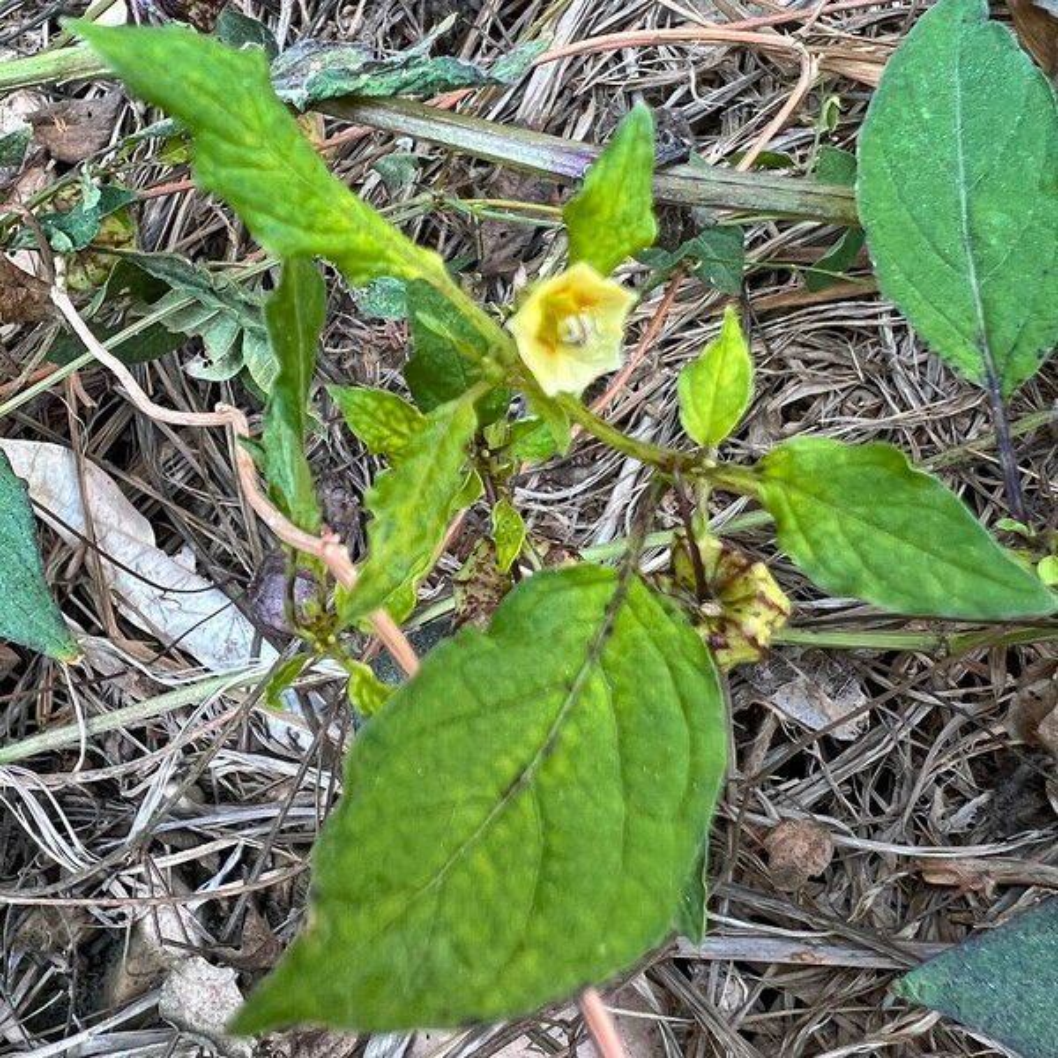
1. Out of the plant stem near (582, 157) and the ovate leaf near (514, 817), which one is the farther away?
The plant stem.
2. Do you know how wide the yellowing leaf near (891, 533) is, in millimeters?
About 16 mm.
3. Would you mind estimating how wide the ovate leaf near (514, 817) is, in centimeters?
About 3.9 cm.
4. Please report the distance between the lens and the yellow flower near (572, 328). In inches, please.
About 8.2 in.
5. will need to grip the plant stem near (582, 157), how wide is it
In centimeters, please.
About 0.5 cm.
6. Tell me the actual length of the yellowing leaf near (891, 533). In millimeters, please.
About 38 mm.
